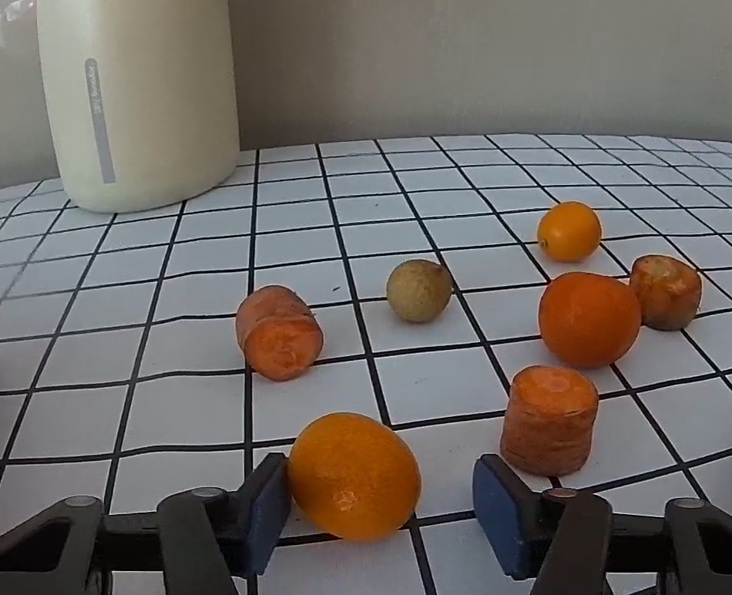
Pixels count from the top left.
Compared to the surface at 451,559, how much farther from the lens is the surface at 320,394? 0.060 metres
Compared to the surface at 290,581, how much farther from the lens is the surface at 620,72? 0.341 metres
Compared to the surface at 612,425, how much farther from the lens is the surface at 351,31? 0.253 metres
What depth does the camera see the surface at 657,535 at? 0.084 metres
